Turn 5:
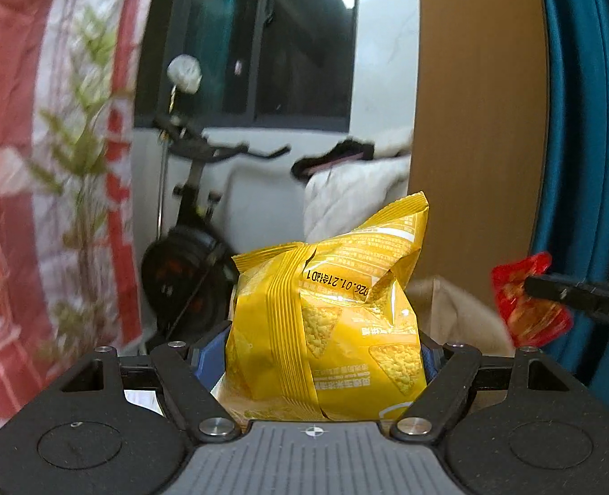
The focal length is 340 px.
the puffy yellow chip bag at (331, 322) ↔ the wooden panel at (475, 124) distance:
0.690 m
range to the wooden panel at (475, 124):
0.622 m
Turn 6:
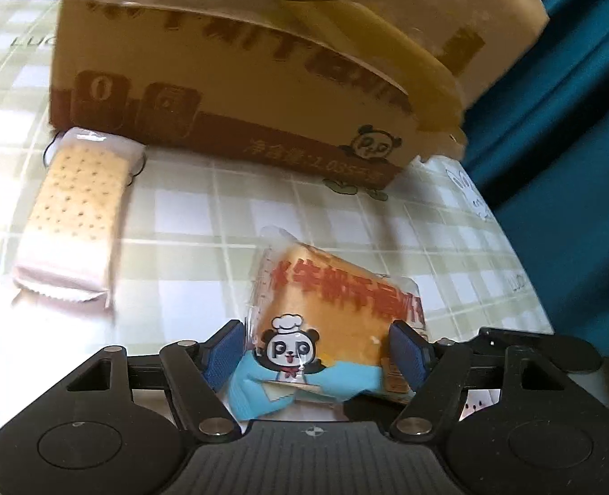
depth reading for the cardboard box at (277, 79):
0.190 m
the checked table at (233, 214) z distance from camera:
0.220 m
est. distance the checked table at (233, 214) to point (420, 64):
0.148 m
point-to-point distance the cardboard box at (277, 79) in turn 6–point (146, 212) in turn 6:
0.114 m
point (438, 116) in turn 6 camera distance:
0.174 m
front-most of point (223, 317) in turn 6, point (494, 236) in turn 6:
point (223, 317) in turn 6
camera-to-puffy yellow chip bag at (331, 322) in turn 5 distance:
0.108 m
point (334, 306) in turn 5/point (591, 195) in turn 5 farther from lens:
point (591, 195) in turn 5
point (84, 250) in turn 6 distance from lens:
0.135 m
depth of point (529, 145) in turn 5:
0.590 m
